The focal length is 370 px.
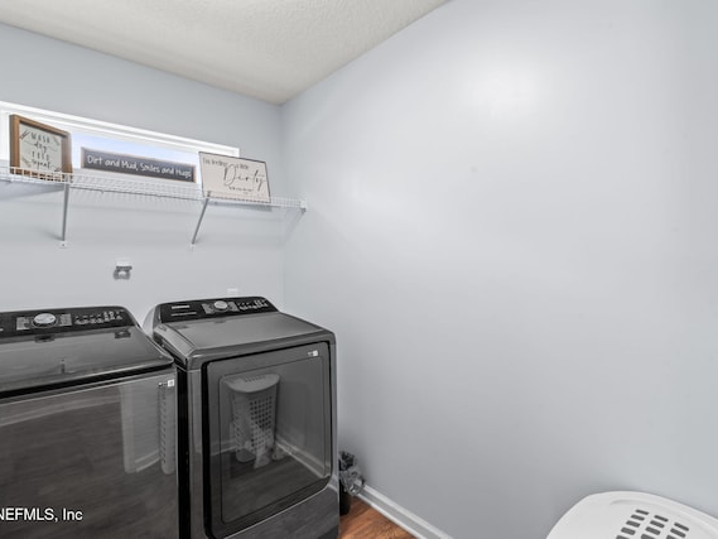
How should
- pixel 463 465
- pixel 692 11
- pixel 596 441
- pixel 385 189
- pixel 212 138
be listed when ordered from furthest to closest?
pixel 212 138, pixel 385 189, pixel 463 465, pixel 596 441, pixel 692 11

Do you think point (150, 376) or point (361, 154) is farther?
point (361, 154)

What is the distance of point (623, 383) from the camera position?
122cm

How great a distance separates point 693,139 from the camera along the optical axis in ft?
3.58

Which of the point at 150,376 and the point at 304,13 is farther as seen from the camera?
the point at 304,13

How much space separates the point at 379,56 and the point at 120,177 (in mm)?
1613

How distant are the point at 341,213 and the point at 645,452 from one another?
1729 millimetres

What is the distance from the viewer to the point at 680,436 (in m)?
1.12

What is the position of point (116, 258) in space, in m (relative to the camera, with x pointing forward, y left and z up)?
(2.03, 1.37, 0.06)

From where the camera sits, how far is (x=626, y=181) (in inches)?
47.6

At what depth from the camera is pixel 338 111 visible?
2253 mm

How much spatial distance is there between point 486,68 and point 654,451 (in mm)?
1503

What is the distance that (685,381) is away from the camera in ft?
3.65

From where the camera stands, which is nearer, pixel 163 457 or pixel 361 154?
pixel 163 457

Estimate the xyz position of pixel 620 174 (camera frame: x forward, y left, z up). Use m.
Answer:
(1.22, -0.85, 0.31)

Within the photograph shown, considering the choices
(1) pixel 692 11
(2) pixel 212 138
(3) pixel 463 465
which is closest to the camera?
(1) pixel 692 11

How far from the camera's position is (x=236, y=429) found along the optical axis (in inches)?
56.6

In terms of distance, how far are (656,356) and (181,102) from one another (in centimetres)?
266

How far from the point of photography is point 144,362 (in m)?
1.21

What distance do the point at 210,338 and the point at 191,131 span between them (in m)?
1.49

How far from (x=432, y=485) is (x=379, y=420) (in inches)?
16.1

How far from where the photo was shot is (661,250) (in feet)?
3.76

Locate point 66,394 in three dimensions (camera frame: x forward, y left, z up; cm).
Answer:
(104, 86, -37)
